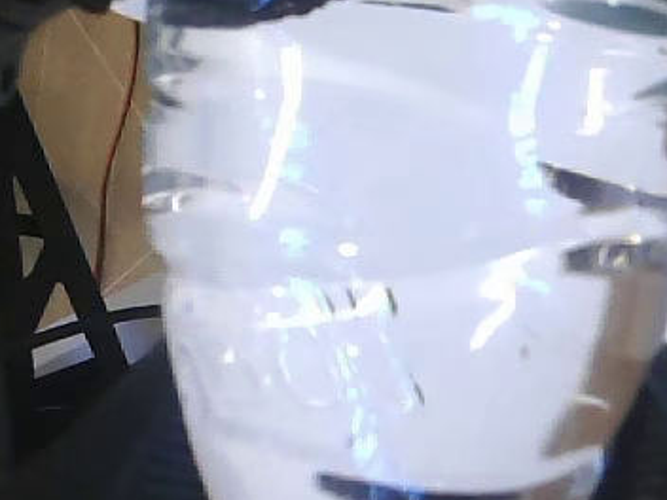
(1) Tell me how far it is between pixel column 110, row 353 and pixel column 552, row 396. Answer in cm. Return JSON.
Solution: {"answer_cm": 53.6}
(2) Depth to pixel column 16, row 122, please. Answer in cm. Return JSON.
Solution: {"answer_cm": 47.5}
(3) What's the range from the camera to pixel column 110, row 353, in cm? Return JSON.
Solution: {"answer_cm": 59.2}
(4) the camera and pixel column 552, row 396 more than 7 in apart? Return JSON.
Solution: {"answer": false}
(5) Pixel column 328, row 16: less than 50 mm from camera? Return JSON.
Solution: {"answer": false}
